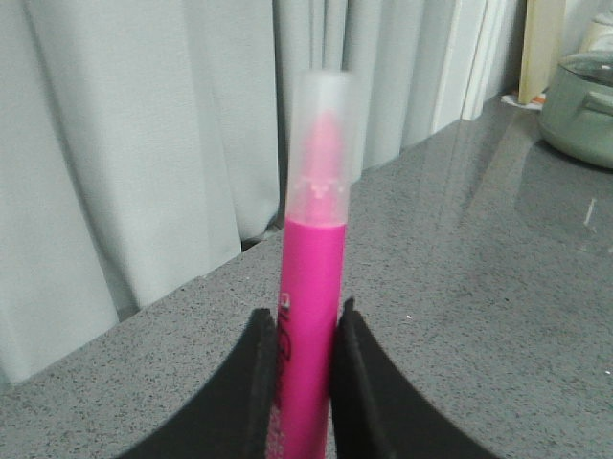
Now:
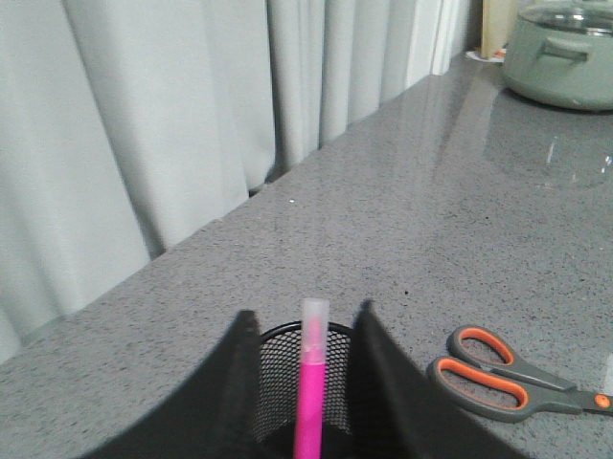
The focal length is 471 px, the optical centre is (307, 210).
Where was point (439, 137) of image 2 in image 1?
[461, 193]
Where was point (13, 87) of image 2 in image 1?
out of view
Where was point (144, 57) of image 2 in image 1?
[117, 105]
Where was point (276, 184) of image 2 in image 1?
[274, 237]
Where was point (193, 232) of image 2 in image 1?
[171, 291]
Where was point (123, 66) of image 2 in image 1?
[92, 114]
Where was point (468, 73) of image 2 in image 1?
[502, 120]
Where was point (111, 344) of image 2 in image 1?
[47, 432]
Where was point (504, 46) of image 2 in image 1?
[543, 91]
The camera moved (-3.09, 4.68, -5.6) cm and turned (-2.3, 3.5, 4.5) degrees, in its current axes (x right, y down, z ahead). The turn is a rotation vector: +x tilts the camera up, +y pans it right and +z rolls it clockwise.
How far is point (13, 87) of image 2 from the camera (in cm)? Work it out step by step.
Same point in image 1: out of view, so can't triangulate
Depth ≈ 29.6 cm
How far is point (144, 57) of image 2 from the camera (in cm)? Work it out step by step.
Same point in image 1: (117, 105)
Lens distortion: small
Corrected for the turn = (117, 105) rotated by (2.3, -3.5, -4.5) degrees = (72, 99)
Parallax in x = 72 - 144 = -72 px
Pixels from centre = 72 - 307 = -235 px
Depth = (focal length × move right - pixels from centre × move ahead) / parallax = (471 × (-3.09) - (-235) × (-5.6)) / (-72) = (-1455.39 - 1316) / (-72) = -2771.39 / (-72) = 38.5 cm
